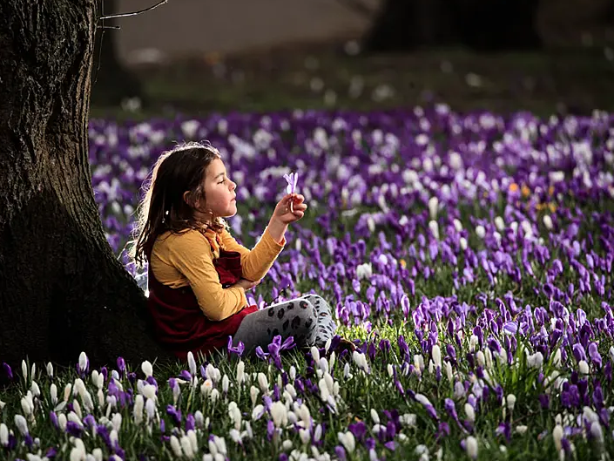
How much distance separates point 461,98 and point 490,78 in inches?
128

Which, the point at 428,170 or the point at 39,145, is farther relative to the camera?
the point at 428,170

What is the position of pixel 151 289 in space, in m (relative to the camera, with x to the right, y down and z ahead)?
(-0.78, 0.29, 9.84)

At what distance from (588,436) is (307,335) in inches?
95.5

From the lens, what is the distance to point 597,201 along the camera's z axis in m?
16.6

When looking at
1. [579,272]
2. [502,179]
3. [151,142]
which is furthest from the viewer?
[151,142]

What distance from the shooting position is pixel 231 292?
963 centimetres

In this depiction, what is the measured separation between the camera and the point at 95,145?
23016mm

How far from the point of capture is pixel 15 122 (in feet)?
30.0

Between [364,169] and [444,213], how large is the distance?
4.10m

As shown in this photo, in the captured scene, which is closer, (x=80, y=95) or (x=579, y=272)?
(x=80, y=95)

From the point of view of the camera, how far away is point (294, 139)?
24625 millimetres

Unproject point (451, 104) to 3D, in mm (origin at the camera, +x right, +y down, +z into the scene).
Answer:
(2340, -2044, 31999)

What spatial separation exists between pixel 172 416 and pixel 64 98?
220 cm

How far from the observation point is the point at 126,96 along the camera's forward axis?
107 ft

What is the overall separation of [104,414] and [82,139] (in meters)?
2.13

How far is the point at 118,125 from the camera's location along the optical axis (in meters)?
26.6

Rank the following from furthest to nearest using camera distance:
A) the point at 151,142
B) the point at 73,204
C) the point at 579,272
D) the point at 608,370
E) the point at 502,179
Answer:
1. the point at 151,142
2. the point at 502,179
3. the point at 579,272
4. the point at 73,204
5. the point at 608,370

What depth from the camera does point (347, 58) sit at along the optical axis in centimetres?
4350

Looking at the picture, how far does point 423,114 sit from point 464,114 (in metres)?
0.90

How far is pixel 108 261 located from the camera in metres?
9.94

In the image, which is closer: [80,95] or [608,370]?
[608,370]

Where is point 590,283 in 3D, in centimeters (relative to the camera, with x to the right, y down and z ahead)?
(174, 33, 1215)
